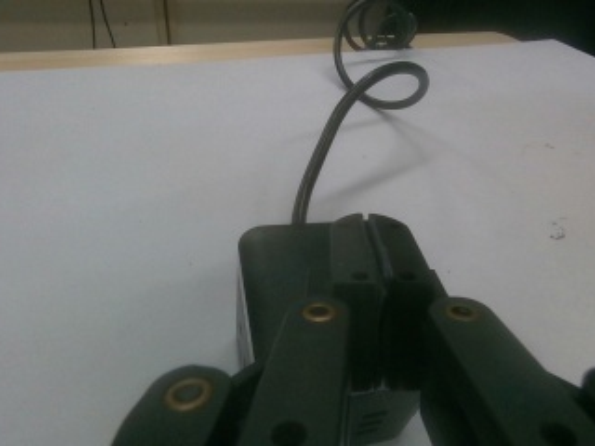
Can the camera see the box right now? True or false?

true

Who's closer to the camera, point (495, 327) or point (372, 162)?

point (495, 327)

